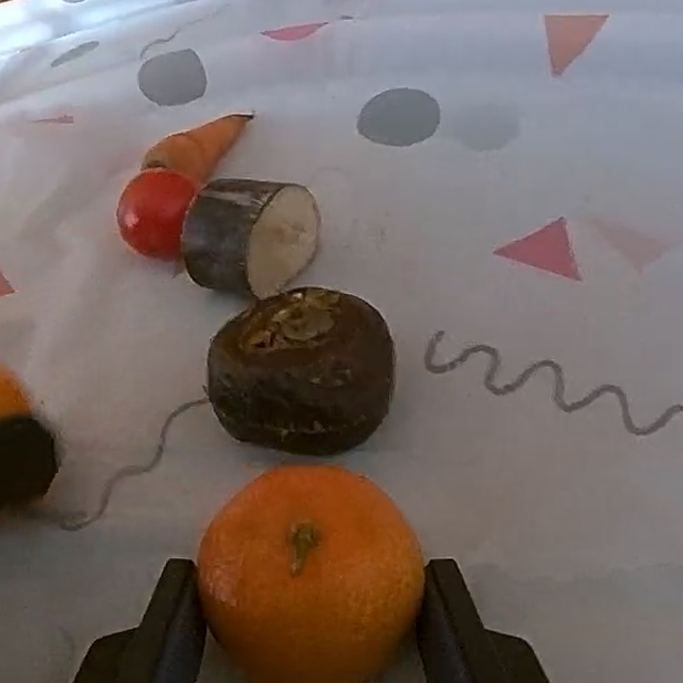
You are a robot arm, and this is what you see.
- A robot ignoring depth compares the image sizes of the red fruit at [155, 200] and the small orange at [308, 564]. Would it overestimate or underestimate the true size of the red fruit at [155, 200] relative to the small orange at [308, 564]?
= underestimate
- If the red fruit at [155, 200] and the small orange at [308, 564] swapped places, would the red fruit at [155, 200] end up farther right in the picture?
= yes
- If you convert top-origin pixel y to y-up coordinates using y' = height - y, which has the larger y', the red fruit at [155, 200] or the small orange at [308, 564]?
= the red fruit
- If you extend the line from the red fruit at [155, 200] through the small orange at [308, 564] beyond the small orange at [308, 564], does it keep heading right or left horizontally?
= right
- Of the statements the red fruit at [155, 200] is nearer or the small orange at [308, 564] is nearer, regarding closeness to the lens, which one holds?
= the small orange is nearer
